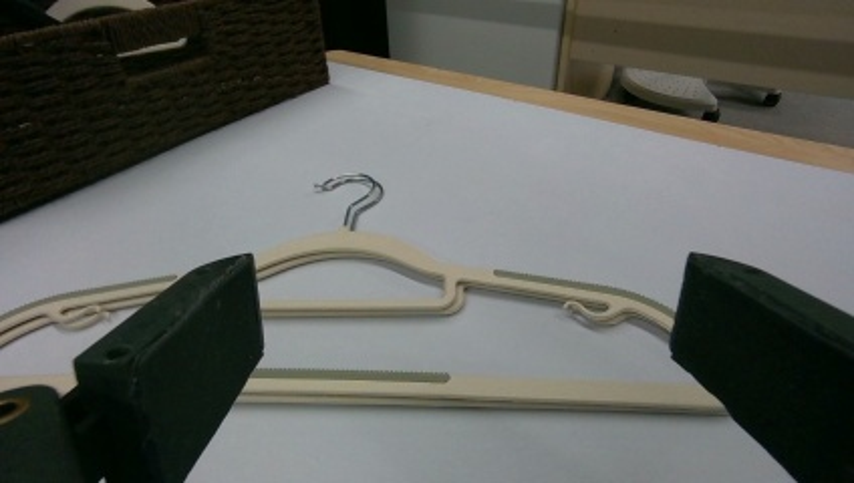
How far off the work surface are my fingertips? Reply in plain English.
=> The drop is 11.2cm.
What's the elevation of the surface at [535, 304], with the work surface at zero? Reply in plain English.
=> Its height is 0.0cm.
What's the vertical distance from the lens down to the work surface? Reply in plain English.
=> It's 18.9cm up.
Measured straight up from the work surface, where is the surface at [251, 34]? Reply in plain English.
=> Its height is 8.1cm.
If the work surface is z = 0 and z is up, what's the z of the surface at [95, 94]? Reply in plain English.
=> Its height is 7.1cm.
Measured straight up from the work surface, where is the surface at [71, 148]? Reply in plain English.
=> Its height is 3.8cm.
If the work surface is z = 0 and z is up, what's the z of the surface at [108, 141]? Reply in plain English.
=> Its height is 3.2cm.
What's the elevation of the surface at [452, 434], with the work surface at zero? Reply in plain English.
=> Its height is 0.0cm.
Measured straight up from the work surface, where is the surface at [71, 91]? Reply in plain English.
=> Its height is 7.8cm.
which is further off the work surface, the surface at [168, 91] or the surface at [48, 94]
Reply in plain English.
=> The surface at [48, 94] is higher.
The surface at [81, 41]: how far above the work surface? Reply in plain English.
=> Its height is 11.1cm.
